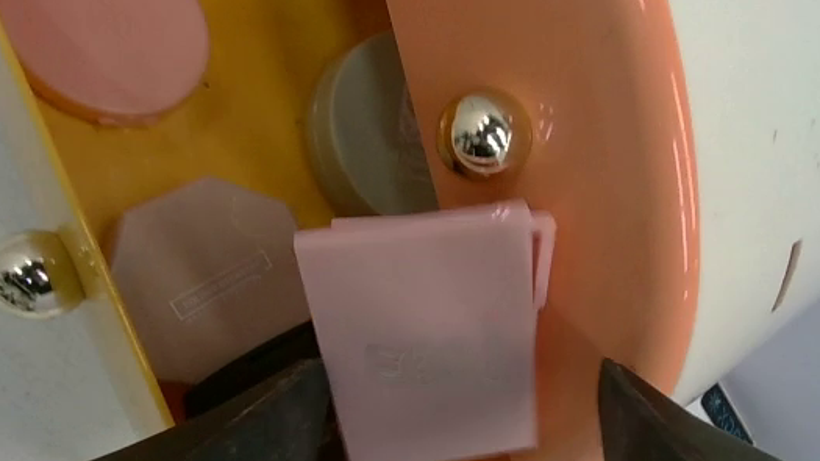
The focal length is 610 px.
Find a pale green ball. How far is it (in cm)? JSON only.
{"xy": [361, 125], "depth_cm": 21.3}
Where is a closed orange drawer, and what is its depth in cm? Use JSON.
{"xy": [502, 47], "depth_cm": 14.8}
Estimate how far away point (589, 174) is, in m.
0.14
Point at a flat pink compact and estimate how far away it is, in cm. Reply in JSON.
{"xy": [424, 328], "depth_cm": 13.9}
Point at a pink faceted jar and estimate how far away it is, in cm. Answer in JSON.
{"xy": [197, 274], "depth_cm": 17.9}
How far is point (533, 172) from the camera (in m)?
0.15
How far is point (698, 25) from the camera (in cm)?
12.5
